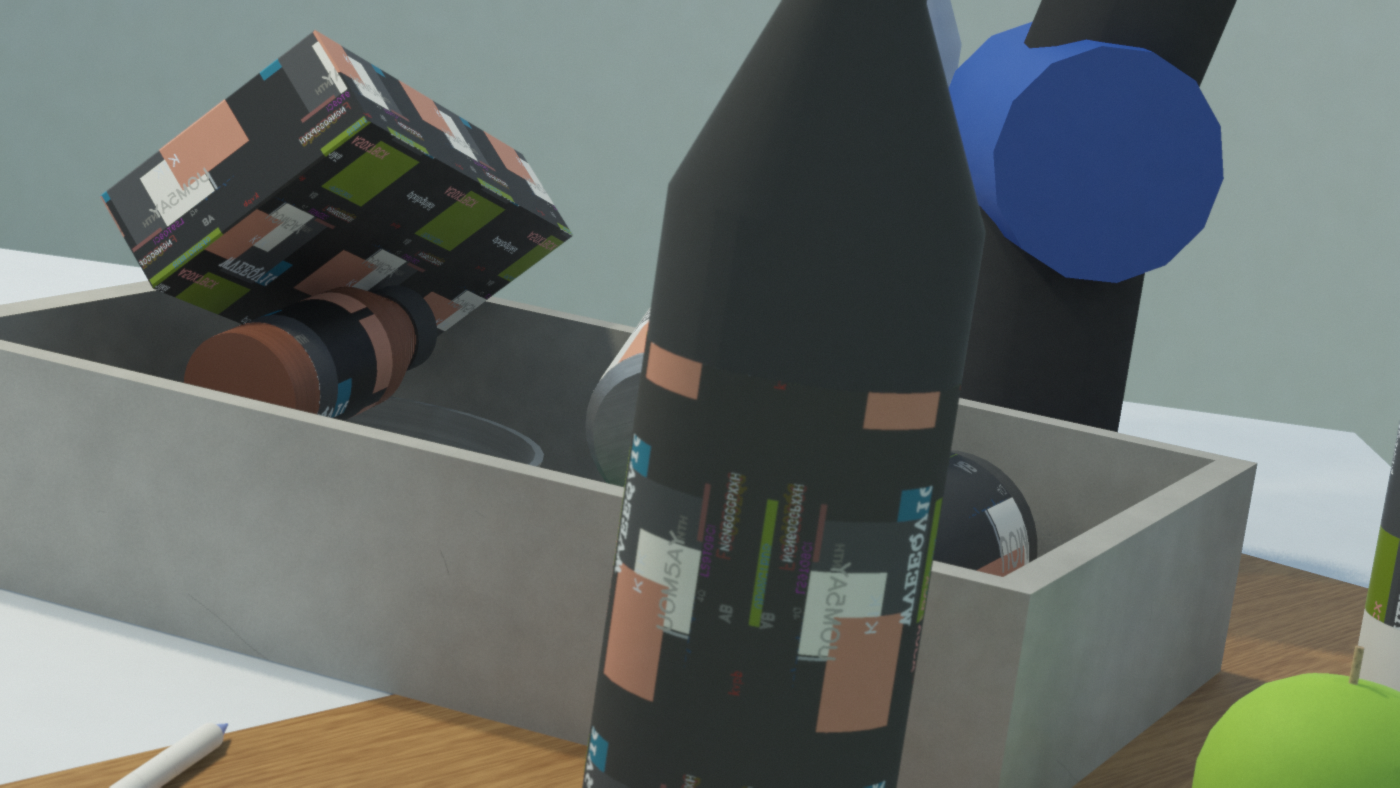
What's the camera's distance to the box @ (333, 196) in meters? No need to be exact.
Approx. 1.10 meters.
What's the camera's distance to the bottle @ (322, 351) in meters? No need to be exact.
Approx. 1.09 meters.
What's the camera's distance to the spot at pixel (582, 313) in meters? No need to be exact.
Approx. 4.38 meters.
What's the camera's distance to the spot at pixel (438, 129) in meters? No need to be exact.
Approx. 1.14 meters.
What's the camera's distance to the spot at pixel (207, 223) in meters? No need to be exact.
Approx. 1.08 meters.
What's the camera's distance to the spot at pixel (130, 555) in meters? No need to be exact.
Approx. 1.03 meters.
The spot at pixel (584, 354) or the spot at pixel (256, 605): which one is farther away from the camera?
The spot at pixel (584, 354).
